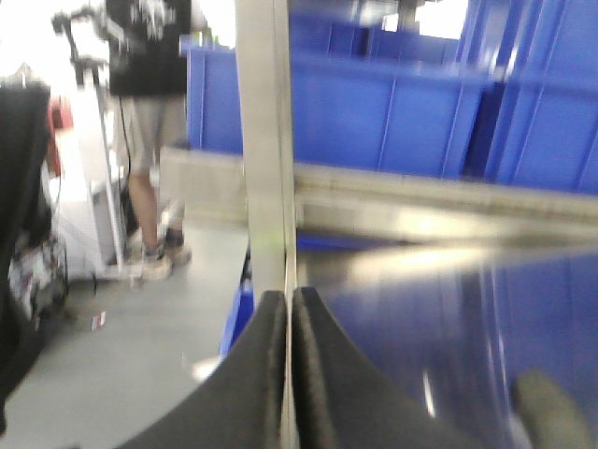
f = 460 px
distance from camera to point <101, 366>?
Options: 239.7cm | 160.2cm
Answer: 160.2cm
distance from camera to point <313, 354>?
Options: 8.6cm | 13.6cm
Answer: 8.6cm
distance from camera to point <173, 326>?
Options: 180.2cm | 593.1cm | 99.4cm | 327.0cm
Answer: 180.2cm
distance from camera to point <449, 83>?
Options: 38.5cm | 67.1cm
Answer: 67.1cm
